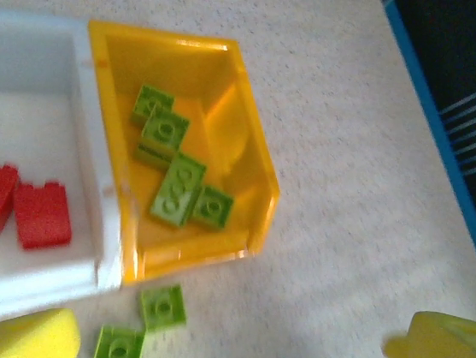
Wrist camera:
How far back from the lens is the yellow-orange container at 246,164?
Around 28.1 cm.
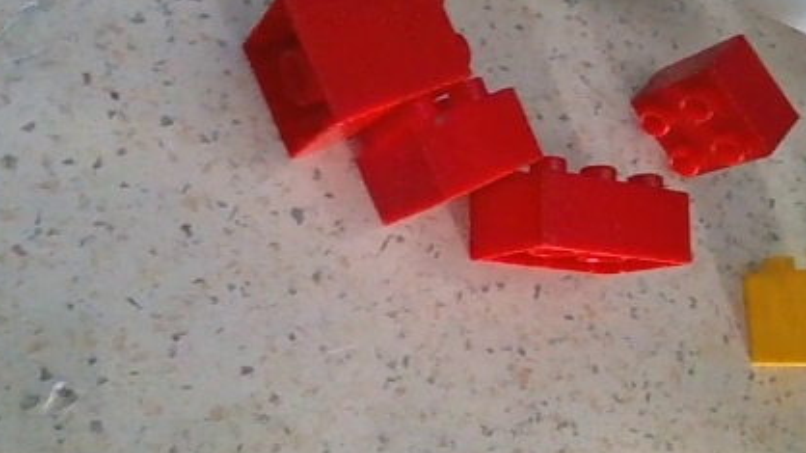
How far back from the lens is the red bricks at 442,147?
Around 17.0 cm.
